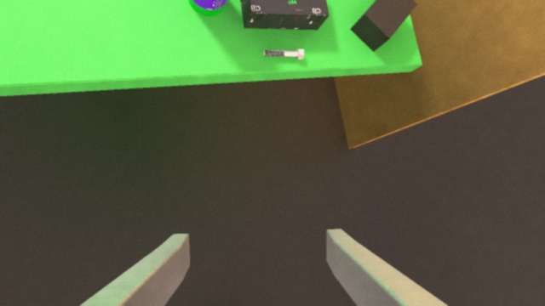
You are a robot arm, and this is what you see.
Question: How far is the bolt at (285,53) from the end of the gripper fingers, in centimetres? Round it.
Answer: About 34cm straight-line.

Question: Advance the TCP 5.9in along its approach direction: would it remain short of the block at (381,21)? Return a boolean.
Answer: true

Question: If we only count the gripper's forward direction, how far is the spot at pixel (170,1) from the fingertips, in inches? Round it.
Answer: Around 11in to go.

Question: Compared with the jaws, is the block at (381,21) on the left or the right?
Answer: It's right for the block at (381,21).

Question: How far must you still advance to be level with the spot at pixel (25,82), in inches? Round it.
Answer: The spot at pixel (25,82) is 9in ahead.

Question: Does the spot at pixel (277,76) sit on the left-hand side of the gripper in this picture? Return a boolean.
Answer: false

